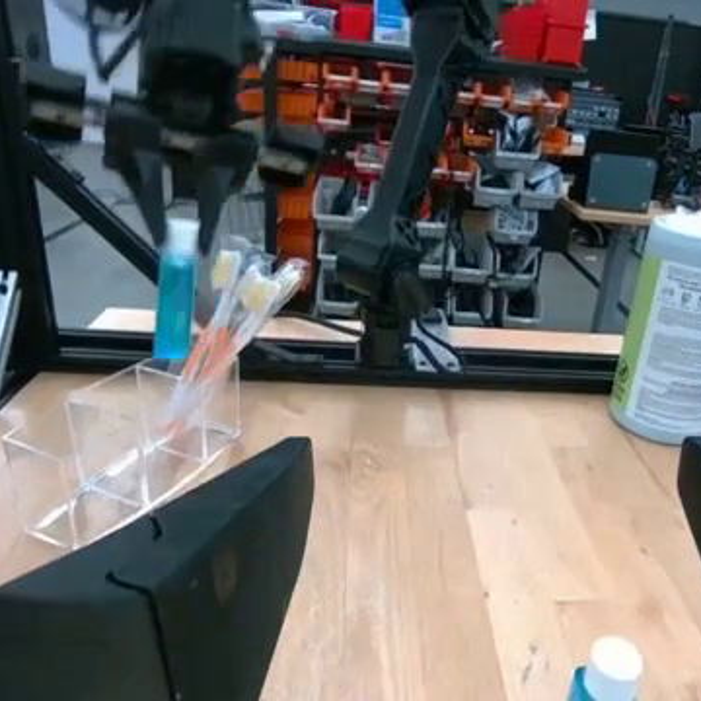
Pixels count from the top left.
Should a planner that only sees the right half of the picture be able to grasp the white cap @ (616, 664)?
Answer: yes
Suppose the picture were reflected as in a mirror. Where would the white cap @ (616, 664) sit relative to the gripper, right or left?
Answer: left
